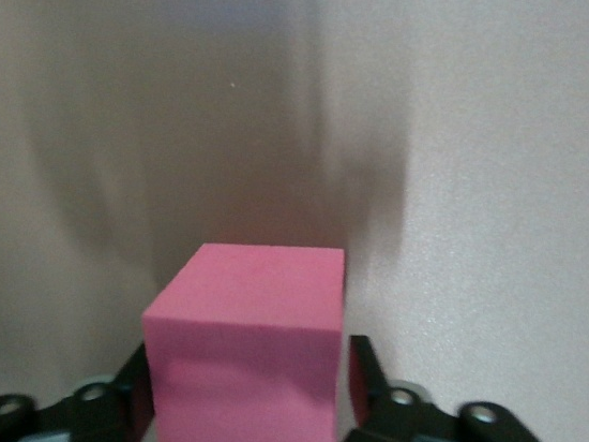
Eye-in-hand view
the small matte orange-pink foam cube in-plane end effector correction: Left: 0.1 inches, up: 1.2 inches
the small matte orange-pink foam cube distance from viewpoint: 4.6 inches
